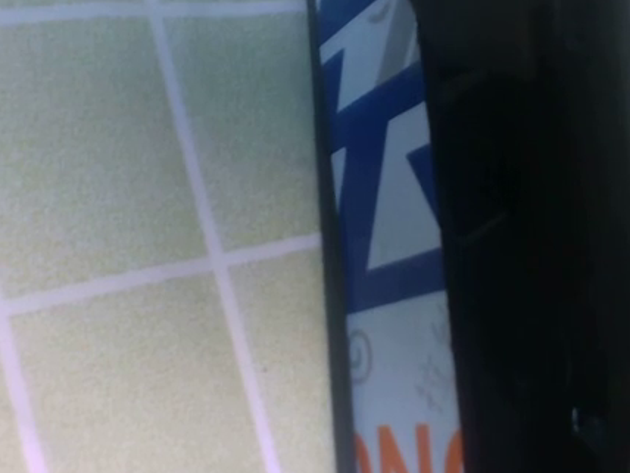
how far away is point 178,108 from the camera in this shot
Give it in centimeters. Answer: 17.1
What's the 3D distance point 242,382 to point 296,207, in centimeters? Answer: 3.7
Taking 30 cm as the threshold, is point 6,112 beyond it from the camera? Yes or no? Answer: no
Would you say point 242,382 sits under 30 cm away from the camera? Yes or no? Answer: yes
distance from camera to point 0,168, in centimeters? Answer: 15.3
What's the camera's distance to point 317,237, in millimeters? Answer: 179
